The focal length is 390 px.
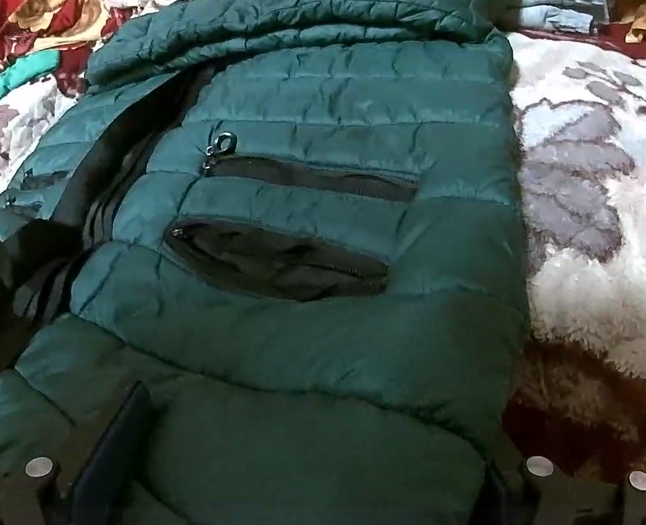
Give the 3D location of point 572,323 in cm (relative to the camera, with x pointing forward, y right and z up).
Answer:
(12.9, 9.8, -2.2)

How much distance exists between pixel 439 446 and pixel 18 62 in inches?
38.41

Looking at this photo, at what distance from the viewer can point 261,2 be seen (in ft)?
0.831

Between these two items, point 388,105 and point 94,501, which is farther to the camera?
point 388,105

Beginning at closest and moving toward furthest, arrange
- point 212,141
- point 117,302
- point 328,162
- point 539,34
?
1. point 117,302
2. point 328,162
3. point 212,141
4. point 539,34

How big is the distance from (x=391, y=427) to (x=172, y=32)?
32.2cm

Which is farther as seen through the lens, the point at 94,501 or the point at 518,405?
the point at 518,405

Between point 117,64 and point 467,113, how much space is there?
297 millimetres

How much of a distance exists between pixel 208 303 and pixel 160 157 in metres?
0.124

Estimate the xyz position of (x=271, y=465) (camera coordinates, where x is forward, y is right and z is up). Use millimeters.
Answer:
(78, -11, -45)

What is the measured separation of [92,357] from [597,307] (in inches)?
7.98

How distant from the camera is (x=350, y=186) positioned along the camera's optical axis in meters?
0.165

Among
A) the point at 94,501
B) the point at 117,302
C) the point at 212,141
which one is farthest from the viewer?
the point at 212,141

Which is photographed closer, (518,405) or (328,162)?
(518,405)

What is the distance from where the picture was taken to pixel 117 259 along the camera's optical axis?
0.589ft

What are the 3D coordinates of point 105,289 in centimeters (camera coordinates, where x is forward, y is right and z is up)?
(16.6, -10.3, -1.2)

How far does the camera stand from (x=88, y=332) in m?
0.149

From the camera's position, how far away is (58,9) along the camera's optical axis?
2.062ft

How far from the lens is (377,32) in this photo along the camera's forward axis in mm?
232

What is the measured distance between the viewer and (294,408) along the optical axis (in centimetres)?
9.4

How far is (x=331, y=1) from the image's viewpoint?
235 mm

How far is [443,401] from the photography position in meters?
0.085

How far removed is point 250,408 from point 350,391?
0.088ft
